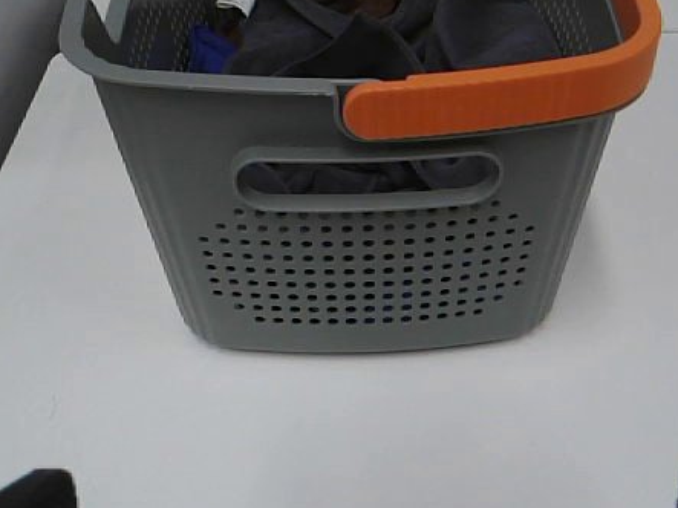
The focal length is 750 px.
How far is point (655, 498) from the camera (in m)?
0.39
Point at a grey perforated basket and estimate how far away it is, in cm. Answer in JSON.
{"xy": [449, 267], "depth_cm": 39.4}
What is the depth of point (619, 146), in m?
0.59
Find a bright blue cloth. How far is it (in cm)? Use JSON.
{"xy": [211, 49], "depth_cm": 54.0}
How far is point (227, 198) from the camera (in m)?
0.35
